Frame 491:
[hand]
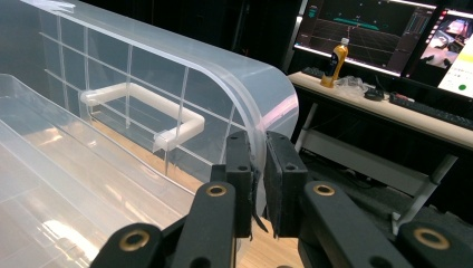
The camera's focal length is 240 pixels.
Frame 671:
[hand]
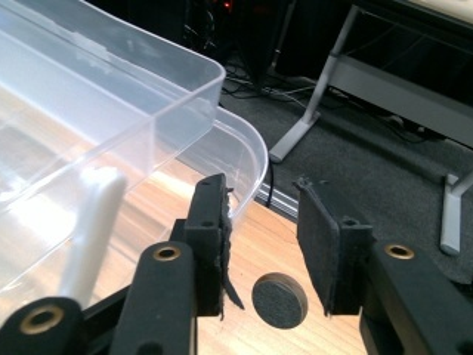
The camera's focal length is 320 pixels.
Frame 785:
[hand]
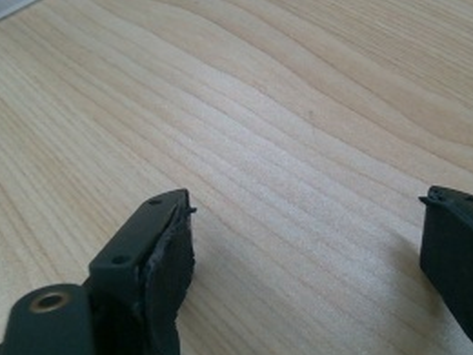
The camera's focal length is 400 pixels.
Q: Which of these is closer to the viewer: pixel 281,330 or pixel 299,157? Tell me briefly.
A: Closer: pixel 281,330
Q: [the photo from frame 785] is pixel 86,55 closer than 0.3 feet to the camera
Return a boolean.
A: false
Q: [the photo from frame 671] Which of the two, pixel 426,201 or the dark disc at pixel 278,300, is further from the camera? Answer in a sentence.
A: Pixel 426,201 is more distant.
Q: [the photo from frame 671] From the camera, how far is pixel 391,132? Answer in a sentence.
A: I'd say 6 feet.
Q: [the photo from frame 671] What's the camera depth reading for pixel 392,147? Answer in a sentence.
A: Pixel 392,147 sits about 5 feet away.
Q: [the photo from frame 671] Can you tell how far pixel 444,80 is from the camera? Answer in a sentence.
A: That's 5 feet.
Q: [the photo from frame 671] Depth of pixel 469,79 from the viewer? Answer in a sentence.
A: I'd say 5 feet.
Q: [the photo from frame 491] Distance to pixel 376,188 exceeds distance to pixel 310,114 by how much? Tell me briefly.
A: 1 foot, approximately.
